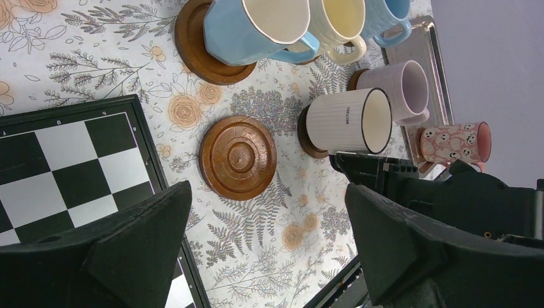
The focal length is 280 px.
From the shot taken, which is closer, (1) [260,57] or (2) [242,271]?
(1) [260,57]

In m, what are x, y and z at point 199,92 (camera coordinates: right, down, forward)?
(-0.089, -0.078, 0.334)

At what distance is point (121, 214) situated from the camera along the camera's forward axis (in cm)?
9.6

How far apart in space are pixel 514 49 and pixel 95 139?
2.942ft

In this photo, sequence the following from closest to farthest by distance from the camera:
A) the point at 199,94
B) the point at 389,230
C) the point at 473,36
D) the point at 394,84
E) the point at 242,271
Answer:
the point at 389,230, the point at 199,94, the point at 242,271, the point at 394,84, the point at 473,36

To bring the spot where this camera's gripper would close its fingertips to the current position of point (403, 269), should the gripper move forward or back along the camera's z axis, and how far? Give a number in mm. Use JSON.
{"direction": "back", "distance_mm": 60}

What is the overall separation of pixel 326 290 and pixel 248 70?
0.372m

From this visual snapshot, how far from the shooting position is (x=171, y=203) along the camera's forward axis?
119 mm

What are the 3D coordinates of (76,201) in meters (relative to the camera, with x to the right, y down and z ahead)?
(-0.174, 0.039, 0.241)

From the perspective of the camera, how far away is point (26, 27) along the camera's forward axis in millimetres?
240

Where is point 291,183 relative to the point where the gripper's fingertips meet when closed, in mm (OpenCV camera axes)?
(30, 22, 268)

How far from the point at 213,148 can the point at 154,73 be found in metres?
0.105

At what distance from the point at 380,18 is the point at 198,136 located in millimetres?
332

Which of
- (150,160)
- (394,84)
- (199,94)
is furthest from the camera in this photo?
(394,84)

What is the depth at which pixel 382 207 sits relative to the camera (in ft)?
0.350

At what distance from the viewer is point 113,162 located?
0.851 ft

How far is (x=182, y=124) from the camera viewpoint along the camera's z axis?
32.0cm

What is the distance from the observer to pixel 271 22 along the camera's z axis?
29.4 cm

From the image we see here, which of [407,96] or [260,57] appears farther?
[407,96]

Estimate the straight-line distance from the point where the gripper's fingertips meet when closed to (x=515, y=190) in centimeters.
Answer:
18.8

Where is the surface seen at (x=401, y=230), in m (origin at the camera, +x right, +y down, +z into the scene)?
(0.042, 0.024, 0.091)

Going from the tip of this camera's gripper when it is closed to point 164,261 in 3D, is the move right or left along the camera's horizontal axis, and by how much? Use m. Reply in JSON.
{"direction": "left", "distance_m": 0.042}

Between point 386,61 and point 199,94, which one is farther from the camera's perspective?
point 386,61

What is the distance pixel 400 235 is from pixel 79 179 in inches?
10.36

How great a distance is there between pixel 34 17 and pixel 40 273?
29.4 cm

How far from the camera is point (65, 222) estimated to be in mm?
236

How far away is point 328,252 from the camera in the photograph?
1.523 feet
